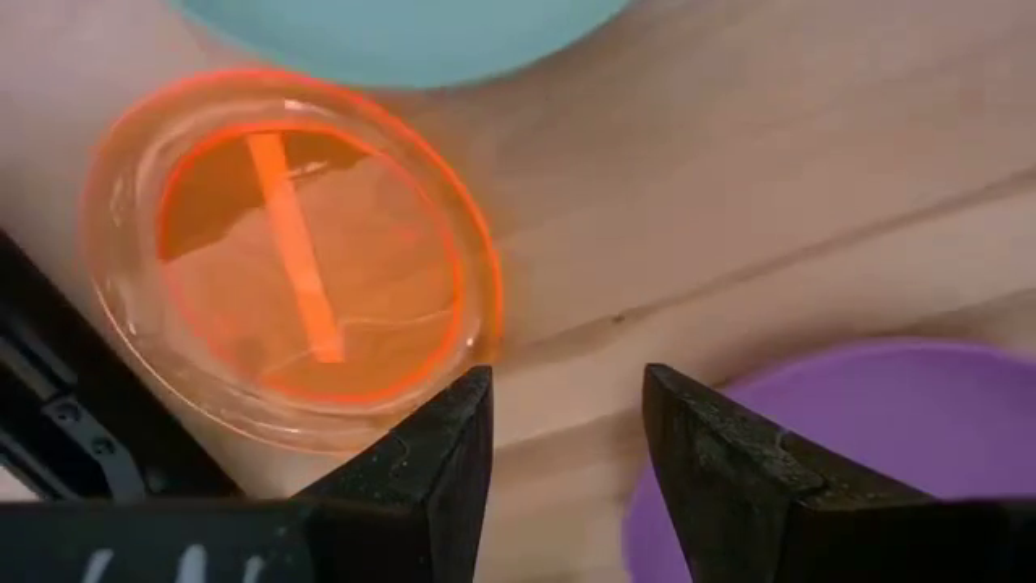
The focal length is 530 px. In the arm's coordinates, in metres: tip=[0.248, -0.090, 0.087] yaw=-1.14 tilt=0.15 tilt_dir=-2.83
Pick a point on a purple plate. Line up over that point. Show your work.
Purple plate: pixel (907, 413)
Going straight down, the gripper lands at: (555, 222)
Error right in the image ≈ 0.153 m
Error up in the image ≈ -0.082 m
Image right, in the arm's axes = (cos(yaw), sin(yaw)) = (cos(-1.14), sin(-1.14)) = (0.418, -0.909)
Image up, in the arm's axes = (-sin(yaw), cos(yaw)) = (0.909, 0.418)
Move = error right · image right + error up · image up = 0.153 · (0.418, -0.909) + (-0.082) · (0.909, 0.418) = (-0.011, -0.173) m
New position = tip + move = (0.248, -0.090) + (-0.011, -0.173) = (0.237, -0.263) m
Length of the move = √((-0.011)² + (-0.173)²) = 0.173 m
Lined up before the move (within 0.02 m)? 0.173 ≥ 0.02, so no
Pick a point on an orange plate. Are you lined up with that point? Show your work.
Orange plate: pixel (300, 258)
Going straight down, the gripper lands at: (555, 222)
Error right in the image ≈ -0.097 m
Error up in the image ≈ -0.013 m
Image right, in the arm's axes = (cos(yaw), sin(yaw)) = (cos(-1.14), sin(-1.14)) = (0.418, -0.909)
Image up, in the arm's axes = (-sin(yaw), cos(yaw)) = (0.909, 0.418)
Move = error right · image right + error up · image up = -0.097 · (0.418, -0.909) + (-0.013) · (0.909, 0.418) = (-0.052, 0.083) m
New position = tip + move = (0.248, -0.090) + (-0.052, 0.083) = (0.196, -0.007) m
Length of the move = √((-0.052)² + 0.083²) = 0.098 m
Lined up (within 0.02 m)? 0.098 ≥ 0.02, so no
